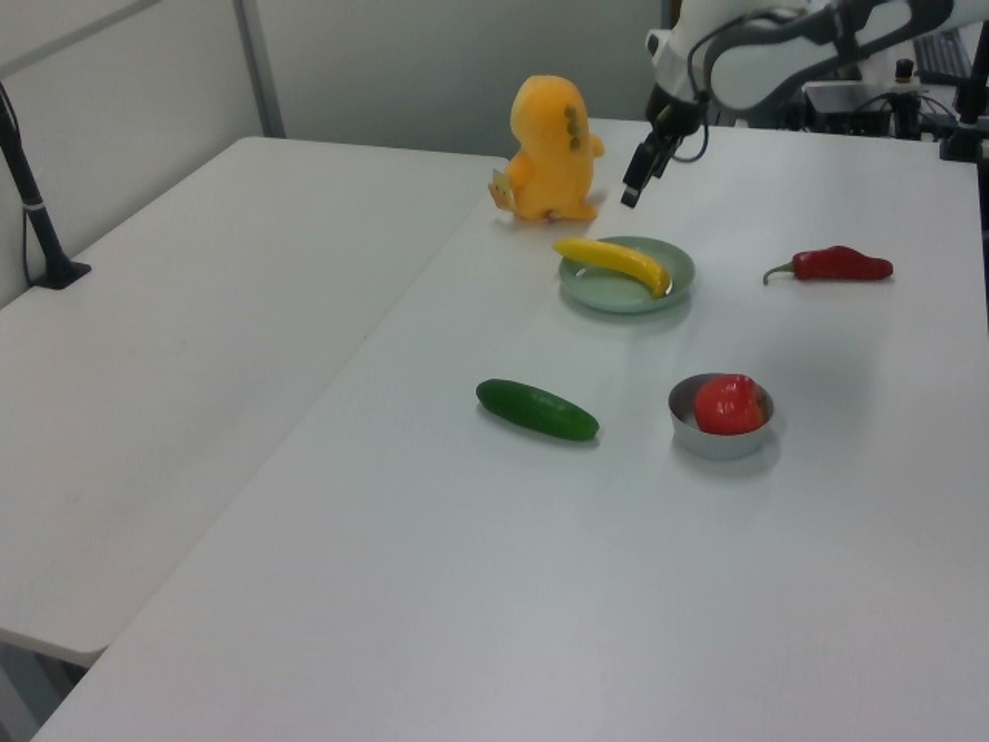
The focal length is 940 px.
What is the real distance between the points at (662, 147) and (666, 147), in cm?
1.9
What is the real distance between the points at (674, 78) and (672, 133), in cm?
7.8
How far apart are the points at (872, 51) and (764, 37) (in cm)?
11.0
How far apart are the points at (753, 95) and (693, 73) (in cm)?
14.1
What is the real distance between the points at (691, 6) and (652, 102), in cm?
13.6
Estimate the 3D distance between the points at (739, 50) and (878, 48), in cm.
13.9
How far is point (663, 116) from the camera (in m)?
1.20
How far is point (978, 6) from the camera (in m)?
0.91
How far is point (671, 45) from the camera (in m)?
1.15
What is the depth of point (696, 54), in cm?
112.0
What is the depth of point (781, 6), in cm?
106.1
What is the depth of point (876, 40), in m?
0.94
